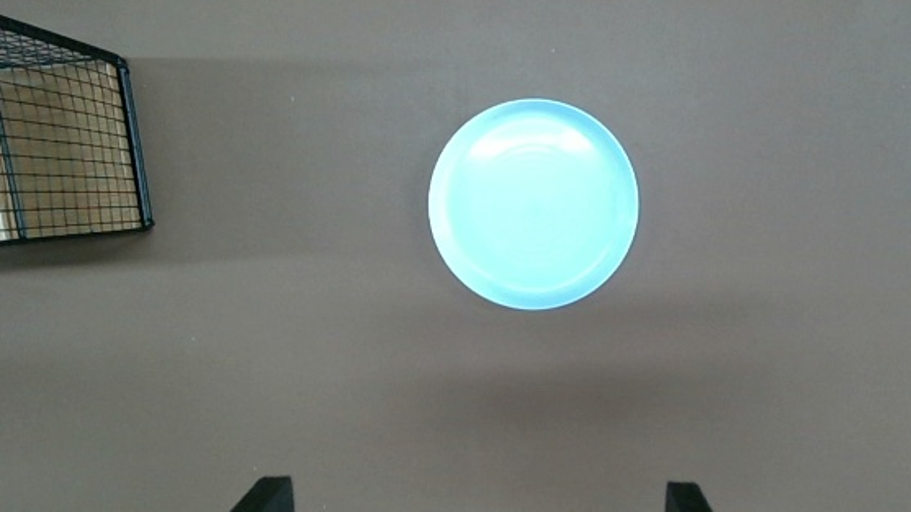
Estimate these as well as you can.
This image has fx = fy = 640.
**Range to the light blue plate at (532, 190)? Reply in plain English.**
The distance between the lens and the light blue plate at (532, 190) is 560 mm.

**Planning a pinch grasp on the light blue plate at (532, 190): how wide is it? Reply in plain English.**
The width of the light blue plate at (532, 190) is 182 mm.

